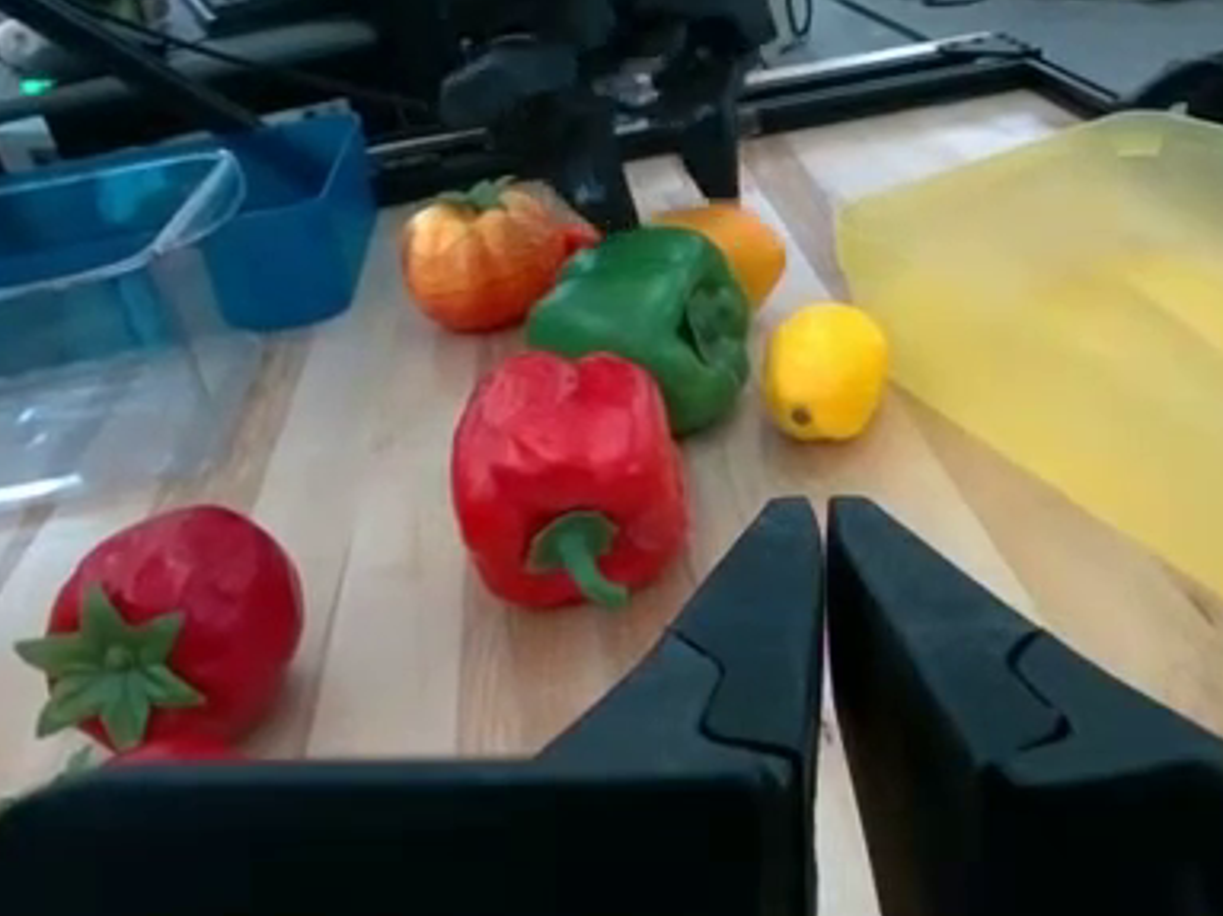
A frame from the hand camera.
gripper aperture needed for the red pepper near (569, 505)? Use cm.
Roughly 6.9 cm

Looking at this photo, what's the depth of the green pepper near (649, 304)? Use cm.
Roughly 38.3 cm

